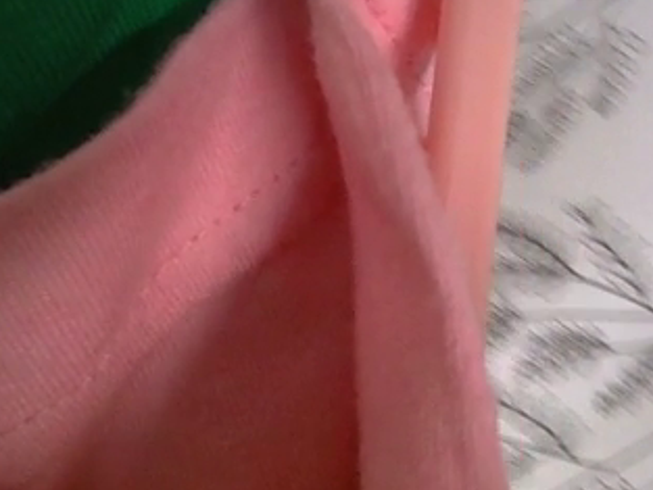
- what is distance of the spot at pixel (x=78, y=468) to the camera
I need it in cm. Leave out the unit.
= 9.5
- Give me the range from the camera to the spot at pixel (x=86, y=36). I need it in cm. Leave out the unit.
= 12.2
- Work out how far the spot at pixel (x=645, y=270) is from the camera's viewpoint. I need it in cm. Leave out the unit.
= 14.6
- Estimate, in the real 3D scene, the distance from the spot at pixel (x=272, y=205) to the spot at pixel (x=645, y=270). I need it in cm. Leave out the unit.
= 8.0
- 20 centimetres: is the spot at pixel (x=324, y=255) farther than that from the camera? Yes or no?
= No.
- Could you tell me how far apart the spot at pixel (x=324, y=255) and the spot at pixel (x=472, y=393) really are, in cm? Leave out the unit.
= 4.1
